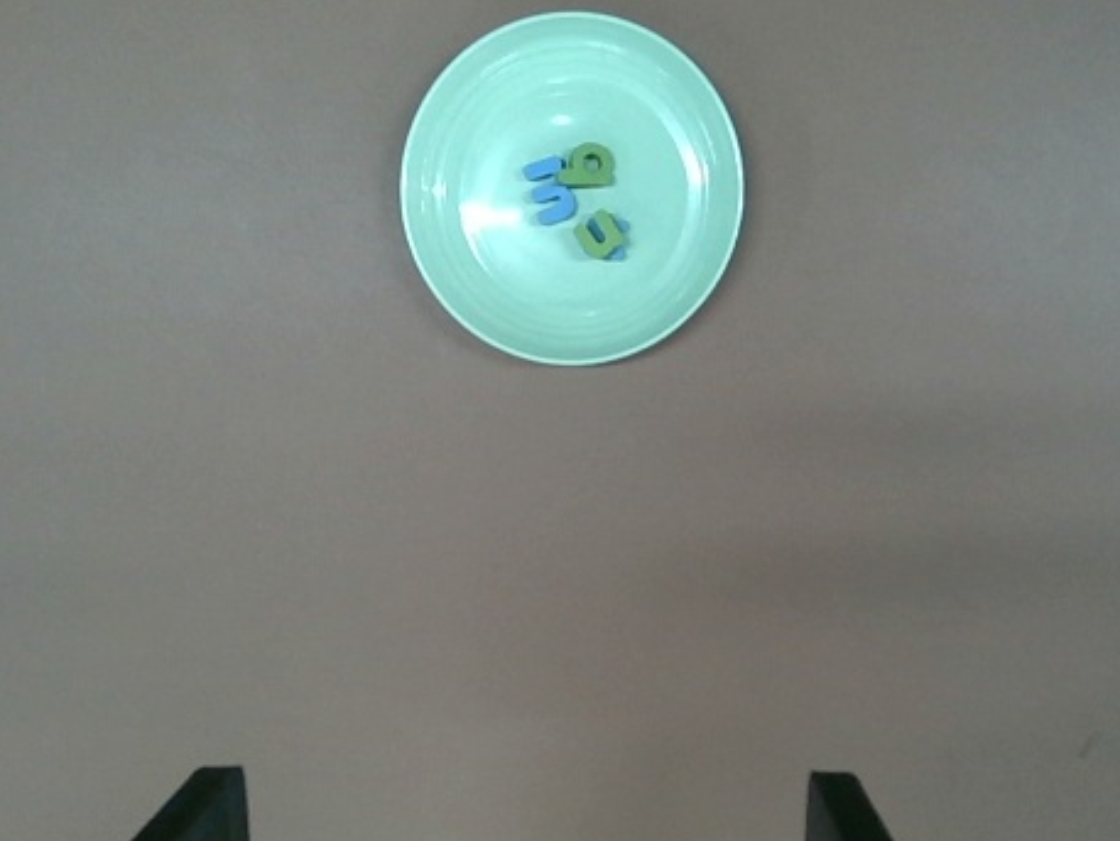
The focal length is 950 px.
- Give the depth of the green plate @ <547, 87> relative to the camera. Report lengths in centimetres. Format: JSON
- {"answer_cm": 56.3}
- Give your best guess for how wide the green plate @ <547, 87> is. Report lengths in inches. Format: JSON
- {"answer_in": 7.8}
